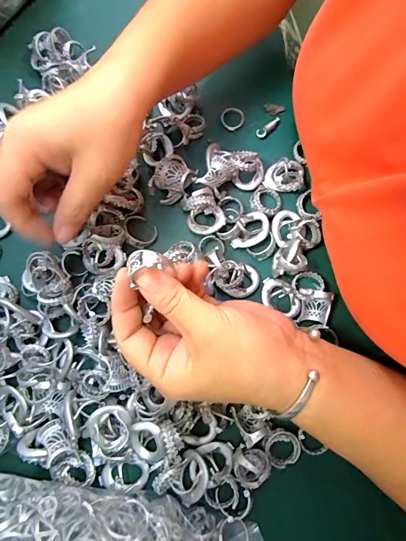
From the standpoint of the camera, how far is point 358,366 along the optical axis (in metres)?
0.222

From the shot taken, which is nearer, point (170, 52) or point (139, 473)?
point (170, 52)

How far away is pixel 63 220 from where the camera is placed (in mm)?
236

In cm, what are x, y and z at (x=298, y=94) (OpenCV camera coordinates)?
(6.6, -12.3, 25.1)

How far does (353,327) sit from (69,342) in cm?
22.4

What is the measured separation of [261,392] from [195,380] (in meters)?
0.036

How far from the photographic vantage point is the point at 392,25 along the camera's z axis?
0.169m

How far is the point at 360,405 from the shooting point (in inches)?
7.93

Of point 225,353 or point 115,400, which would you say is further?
point 115,400

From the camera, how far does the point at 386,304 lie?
0.635ft

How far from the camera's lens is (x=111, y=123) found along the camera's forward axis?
0.693ft

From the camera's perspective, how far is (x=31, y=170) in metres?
0.209

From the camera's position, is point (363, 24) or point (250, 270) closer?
point (363, 24)

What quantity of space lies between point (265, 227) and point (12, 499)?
0.256 metres

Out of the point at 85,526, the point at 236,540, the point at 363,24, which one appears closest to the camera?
the point at 363,24

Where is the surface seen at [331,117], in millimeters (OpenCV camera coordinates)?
(77, -91, 215)

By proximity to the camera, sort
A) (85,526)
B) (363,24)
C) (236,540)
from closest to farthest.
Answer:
(363,24) < (85,526) < (236,540)

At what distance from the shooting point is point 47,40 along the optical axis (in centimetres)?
33.9

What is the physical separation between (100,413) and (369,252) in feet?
0.662

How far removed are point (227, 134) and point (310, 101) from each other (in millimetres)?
115

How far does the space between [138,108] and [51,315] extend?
0.170 metres

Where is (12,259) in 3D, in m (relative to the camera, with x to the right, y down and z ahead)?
(-0.167, -0.010, 0.316)

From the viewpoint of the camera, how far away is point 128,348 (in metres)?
0.206
